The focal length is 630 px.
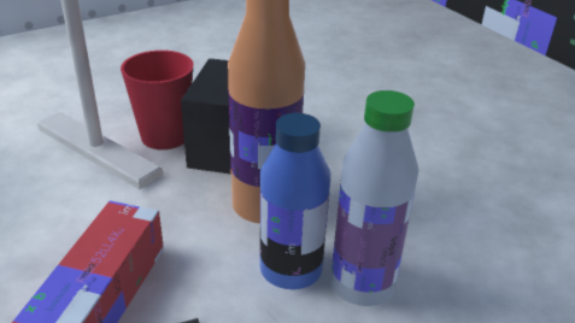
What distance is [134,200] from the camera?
1.846ft

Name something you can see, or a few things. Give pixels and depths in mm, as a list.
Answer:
- bottle (375, 201): 412 mm
- cup (158, 97): 586 mm

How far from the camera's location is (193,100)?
56.1 cm

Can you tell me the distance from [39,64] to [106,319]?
460 mm

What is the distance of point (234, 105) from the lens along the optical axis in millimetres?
489

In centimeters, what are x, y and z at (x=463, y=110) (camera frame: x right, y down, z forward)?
(19.6, -5.7, 71.3)

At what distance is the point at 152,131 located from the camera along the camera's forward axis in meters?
0.615

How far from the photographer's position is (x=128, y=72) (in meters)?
0.613

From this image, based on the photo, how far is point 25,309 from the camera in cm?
39.9

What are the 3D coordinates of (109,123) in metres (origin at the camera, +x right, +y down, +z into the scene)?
(-0.193, -0.041, 0.669)

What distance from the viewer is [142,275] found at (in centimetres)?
47.6

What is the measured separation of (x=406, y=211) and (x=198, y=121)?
0.751 ft

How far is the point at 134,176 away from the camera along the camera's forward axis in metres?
0.573
